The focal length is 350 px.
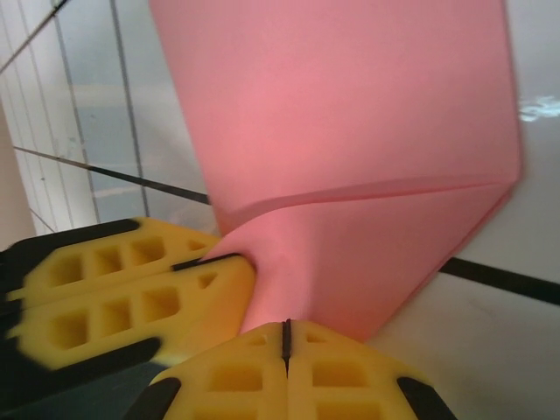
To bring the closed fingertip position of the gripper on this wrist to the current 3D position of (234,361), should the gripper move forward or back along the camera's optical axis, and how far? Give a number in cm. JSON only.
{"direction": "back", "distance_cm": 2.3}

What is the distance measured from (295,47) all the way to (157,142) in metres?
0.090

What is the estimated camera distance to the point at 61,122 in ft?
0.894

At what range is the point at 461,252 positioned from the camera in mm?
67

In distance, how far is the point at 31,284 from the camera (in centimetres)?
9.8

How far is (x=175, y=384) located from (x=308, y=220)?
1.98 inches

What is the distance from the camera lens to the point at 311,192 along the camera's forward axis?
0.303 ft

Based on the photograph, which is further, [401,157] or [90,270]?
[90,270]

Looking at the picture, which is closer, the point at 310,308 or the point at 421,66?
the point at 421,66

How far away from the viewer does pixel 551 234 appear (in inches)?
2.20

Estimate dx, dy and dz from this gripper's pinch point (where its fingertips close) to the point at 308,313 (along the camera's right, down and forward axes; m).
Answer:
(0.006, -0.005, 0.007)

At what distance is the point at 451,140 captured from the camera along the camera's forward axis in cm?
6.4

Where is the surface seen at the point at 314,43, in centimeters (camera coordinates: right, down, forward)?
(0.8, -4.0, 8.1)

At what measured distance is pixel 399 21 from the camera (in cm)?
6.5

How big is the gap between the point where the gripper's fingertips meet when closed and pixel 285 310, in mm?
14

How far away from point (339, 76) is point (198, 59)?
0.060m

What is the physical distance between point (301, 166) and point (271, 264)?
0.108ft

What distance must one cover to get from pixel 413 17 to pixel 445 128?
2.1 centimetres

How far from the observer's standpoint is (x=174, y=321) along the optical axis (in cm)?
9.4

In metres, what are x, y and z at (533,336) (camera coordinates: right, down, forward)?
(0.046, 0.022, 0.061)

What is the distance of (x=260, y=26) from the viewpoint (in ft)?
0.301

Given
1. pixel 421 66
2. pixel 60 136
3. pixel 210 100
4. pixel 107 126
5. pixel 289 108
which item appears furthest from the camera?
pixel 60 136

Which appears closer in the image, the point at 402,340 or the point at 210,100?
the point at 402,340

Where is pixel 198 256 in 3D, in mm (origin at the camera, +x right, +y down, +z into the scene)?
(-26, 14, 110)

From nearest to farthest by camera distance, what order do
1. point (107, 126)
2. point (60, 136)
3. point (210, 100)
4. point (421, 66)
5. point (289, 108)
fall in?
point (421, 66) < point (289, 108) < point (210, 100) < point (107, 126) < point (60, 136)

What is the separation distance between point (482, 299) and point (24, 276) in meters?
0.119

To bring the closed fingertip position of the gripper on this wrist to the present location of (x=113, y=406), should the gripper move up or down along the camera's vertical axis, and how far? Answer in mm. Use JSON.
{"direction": "down", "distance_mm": 18}
